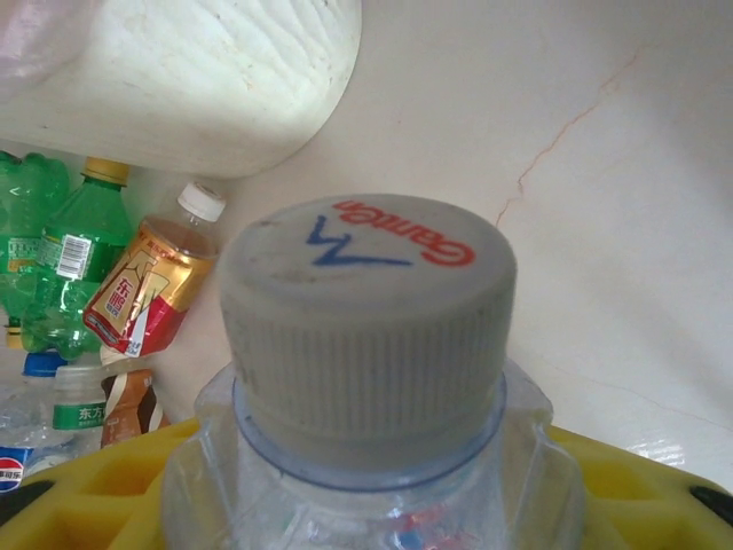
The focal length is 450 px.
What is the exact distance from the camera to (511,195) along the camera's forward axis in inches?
11.50

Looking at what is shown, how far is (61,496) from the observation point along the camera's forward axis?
60mm

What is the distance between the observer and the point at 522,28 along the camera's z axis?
0.950ft

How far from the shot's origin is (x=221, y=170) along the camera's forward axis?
0.309 metres

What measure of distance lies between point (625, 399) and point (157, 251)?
0.317 meters

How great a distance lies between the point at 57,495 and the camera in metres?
0.060

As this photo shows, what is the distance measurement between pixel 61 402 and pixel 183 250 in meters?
0.167

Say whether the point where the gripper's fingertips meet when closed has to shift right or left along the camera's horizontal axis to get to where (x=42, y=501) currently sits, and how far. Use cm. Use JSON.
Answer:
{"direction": "left", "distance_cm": 4.4}

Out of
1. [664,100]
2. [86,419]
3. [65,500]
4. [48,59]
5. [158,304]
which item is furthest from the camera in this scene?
[86,419]

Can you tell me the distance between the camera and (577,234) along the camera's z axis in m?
0.281

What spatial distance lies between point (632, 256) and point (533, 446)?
9.49 inches

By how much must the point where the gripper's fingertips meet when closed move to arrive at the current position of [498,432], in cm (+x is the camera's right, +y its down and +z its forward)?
(2.4, -0.4, -0.9)

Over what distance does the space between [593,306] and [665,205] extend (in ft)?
0.238

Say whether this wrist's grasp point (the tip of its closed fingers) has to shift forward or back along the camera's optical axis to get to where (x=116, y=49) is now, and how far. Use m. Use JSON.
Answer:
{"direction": "forward", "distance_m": 0.061}

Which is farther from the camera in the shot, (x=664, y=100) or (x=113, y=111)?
(x=664, y=100)

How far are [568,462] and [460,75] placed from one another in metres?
0.284

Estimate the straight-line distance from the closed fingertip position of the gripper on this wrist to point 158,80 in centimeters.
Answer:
16.9

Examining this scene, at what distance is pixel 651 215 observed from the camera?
0.269m

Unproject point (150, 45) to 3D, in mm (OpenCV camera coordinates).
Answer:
(-79, -85, 164)

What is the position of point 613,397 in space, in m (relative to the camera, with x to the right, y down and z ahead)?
(0.154, 0.075, 0.276)

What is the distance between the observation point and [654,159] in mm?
268

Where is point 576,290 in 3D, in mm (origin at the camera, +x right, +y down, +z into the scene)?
(133, 10, 281)

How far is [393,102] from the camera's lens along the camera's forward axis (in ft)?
1.032

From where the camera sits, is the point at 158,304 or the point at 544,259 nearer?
the point at 544,259

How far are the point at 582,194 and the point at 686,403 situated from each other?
139 mm

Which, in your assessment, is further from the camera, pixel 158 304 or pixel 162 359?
pixel 162 359

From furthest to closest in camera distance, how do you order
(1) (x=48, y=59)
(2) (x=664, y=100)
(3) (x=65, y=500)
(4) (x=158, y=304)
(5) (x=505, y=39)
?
(4) (x=158, y=304), (5) (x=505, y=39), (2) (x=664, y=100), (1) (x=48, y=59), (3) (x=65, y=500)
